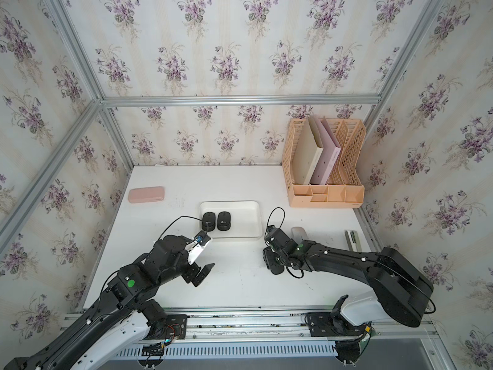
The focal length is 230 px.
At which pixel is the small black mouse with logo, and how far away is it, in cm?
(209, 220), 97.9 cm
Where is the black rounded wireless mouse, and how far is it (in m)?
(223, 220), 0.970 m
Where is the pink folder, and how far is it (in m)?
(332, 148), 0.894 m
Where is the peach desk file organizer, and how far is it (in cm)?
(344, 188), 102.4 cm
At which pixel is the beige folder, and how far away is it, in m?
(307, 146), 1.025 m
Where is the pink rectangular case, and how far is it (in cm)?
(150, 194), 107.9 cm
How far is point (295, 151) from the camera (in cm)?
118.5
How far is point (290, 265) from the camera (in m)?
0.639
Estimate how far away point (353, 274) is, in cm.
50.3
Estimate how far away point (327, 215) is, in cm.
102.6
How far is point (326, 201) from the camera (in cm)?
102.5
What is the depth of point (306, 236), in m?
0.943
